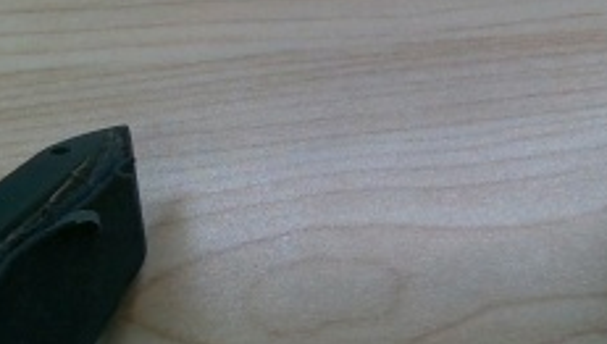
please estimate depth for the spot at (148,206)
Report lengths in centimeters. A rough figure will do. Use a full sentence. Relative to the camera, the spot at (148,206) sits at a depth of 10 cm.
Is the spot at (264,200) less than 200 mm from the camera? Yes.
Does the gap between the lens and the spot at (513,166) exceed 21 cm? No.
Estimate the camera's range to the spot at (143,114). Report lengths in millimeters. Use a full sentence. The camera is separated from the spot at (143,114) by 111 mm.
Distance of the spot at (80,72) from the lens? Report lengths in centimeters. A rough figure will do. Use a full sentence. The estimated depth of the spot at (80,72) from the camera is 12 cm.
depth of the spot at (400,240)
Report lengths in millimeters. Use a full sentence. Relative to the camera, the spot at (400,240) sits at a depth of 96 mm.
